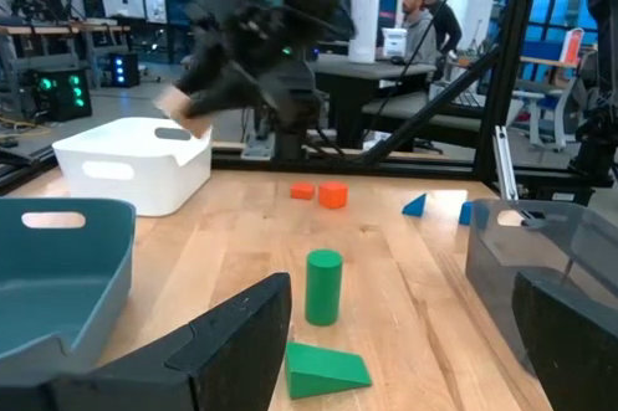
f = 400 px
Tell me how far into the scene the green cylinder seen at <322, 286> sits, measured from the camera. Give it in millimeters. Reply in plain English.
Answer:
The green cylinder seen at <322, 286> has a depth from the camera of 327 mm.
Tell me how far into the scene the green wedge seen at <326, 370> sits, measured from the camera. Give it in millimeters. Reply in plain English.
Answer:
The green wedge seen at <326, 370> has a depth from the camera of 279 mm.
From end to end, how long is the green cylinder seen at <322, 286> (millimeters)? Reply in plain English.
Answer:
At its longest, the green cylinder seen at <322, 286> measures roughly 66 mm.
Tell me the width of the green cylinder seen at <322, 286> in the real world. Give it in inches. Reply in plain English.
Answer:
Edge to edge, the green cylinder seen at <322, 286> spans 1.1 in.
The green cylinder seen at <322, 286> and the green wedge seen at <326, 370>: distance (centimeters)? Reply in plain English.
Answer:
The distance separating the green cylinder seen at <322, 286> and the green wedge seen at <326, 370> is roughly 7.1 cm.
